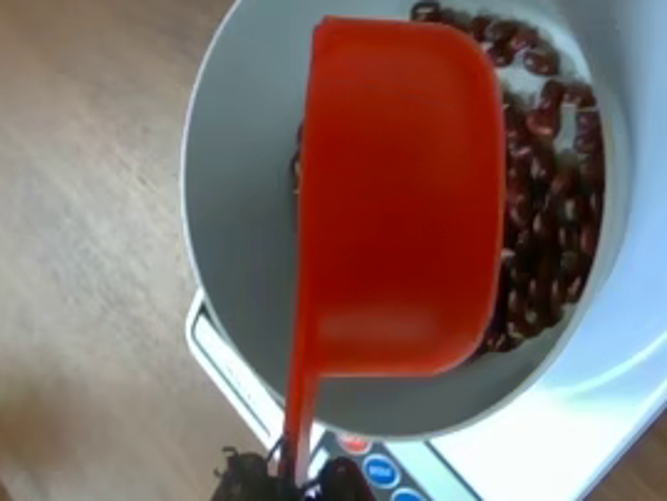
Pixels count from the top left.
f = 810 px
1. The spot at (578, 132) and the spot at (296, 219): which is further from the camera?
the spot at (296, 219)
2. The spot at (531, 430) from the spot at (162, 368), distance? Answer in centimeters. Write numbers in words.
nineteen centimetres
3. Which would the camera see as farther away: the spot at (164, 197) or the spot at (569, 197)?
the spot at (164, 197)
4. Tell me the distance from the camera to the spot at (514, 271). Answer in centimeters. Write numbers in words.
twenty-one centimetres
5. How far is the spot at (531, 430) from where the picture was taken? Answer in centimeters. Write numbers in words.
twenty-three centimetres
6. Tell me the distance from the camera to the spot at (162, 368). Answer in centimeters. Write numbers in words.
thirty-seven centimetres
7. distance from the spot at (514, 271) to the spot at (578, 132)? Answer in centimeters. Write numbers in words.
four centimetres
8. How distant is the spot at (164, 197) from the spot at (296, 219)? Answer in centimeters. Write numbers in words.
fourteen centimetres
